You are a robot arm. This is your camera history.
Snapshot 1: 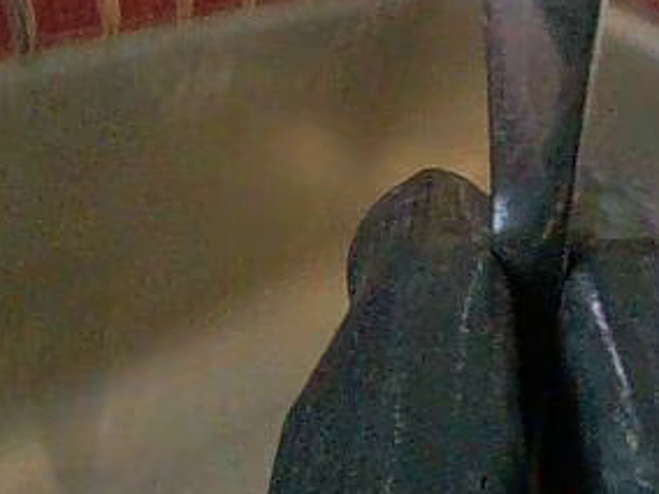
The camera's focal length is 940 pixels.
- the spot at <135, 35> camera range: 20.3 cm.
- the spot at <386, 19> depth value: 25.9 cm.
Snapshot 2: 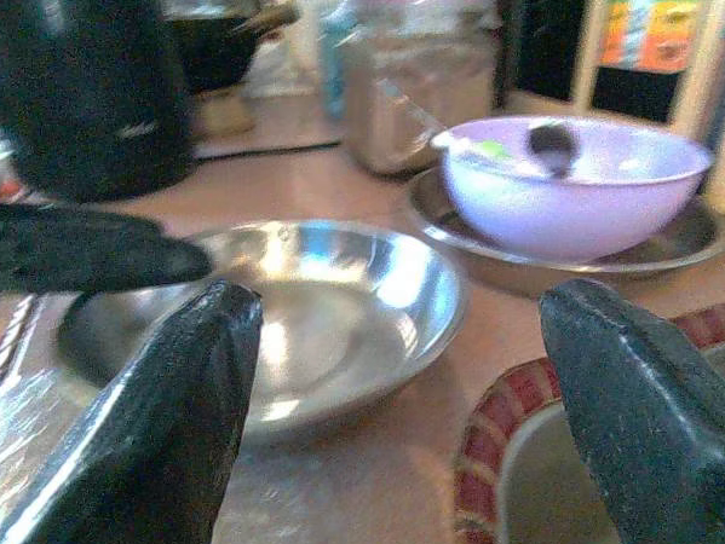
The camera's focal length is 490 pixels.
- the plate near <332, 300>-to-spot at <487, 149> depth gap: 7.9 cm.
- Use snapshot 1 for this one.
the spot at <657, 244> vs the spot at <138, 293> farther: The spot at <138, 293>.
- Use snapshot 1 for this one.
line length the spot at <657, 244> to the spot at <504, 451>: 2.3 cm.
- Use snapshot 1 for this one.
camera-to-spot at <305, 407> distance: 6.8 cm.
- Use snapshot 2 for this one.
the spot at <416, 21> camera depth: 34.9 cm.
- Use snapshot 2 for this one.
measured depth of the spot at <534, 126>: 32.9 cm.
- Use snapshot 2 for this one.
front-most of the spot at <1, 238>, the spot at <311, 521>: The spot at <311, 521>.
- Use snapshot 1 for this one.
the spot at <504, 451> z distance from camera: 6.1 cm.
